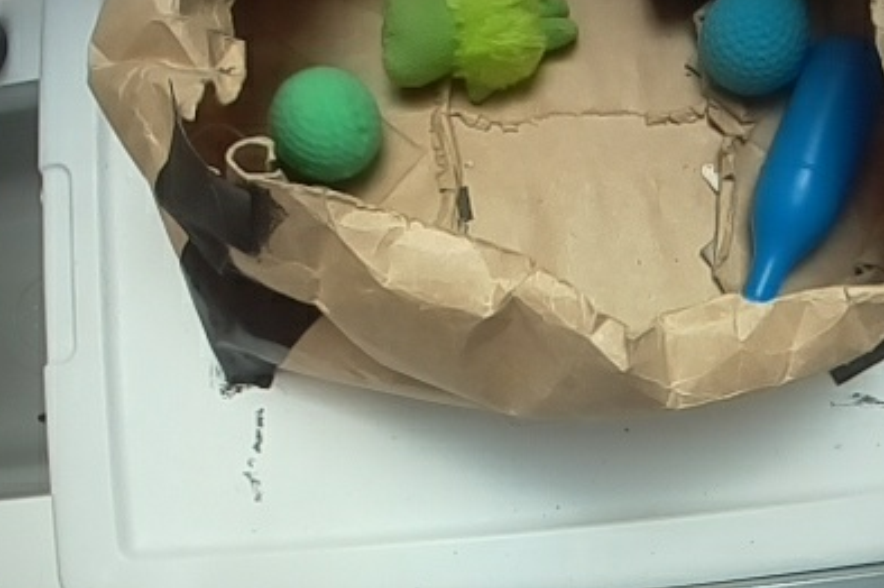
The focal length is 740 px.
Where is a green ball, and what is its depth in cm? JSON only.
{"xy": [326, 124], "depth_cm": 27.2}
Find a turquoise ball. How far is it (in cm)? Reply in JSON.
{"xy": [754, 37], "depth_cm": 26.5}
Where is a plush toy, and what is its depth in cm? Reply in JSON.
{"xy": [476, 32], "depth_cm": 26.9}
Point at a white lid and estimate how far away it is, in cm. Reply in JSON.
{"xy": [564, 483], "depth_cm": 28.0}
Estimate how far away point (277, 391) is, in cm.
28.7
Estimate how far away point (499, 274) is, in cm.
18.3
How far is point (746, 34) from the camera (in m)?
0.266
